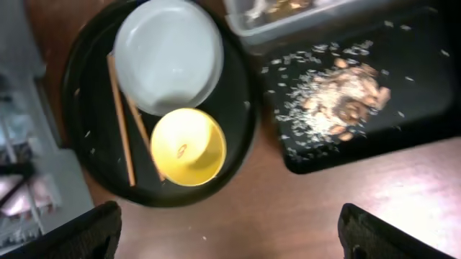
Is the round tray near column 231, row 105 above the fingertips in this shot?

Yes.

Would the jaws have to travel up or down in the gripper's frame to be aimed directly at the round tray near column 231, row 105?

Down.

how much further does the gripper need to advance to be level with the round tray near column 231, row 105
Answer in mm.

Approximately 297 mm.

